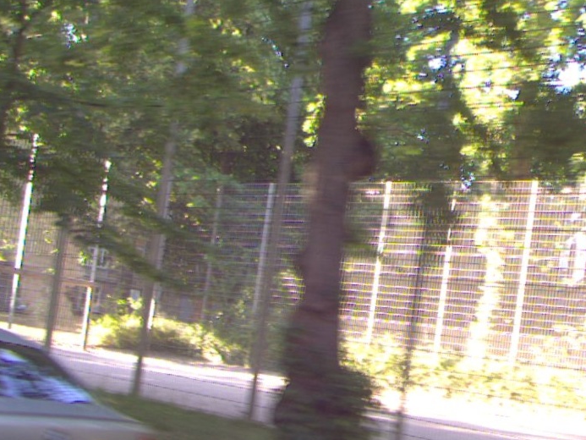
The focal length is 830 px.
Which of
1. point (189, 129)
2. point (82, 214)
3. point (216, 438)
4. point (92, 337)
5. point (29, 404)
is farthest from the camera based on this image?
point (92, 337)

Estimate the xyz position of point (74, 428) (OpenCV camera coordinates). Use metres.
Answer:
(-1.04, 0.98, 4.21)

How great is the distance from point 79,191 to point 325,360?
6.02 meters

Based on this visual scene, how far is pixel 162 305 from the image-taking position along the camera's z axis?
43.6ft

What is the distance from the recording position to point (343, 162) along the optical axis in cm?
735

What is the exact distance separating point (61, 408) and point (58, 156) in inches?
353

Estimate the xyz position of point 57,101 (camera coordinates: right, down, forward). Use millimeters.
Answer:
(-2839, -1350, 11500)

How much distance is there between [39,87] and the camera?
11.3 meters

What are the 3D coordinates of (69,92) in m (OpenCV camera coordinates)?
(-2.42, -1.31, 10.33)

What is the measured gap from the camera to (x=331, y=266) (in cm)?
744

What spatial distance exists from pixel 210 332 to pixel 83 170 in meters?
17.7

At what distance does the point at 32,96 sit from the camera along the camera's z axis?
11563 mm

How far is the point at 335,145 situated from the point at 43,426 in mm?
3865

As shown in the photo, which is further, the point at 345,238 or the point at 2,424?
the point at 345,238

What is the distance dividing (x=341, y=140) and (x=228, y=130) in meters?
5.41

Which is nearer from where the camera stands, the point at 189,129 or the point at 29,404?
the point at 29,404

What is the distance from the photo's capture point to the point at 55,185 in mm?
13343

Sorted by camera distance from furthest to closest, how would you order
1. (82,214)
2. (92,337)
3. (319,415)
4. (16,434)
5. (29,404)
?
(92,337) > (82,214) > (319,415) > (29,404) > (16,434)

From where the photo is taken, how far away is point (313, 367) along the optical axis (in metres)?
7.30

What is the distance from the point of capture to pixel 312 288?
7.41 meters

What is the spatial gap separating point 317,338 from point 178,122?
6658 millimetres

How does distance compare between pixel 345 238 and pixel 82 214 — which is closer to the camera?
pixel 345 238

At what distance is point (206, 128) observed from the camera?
43.8 ft
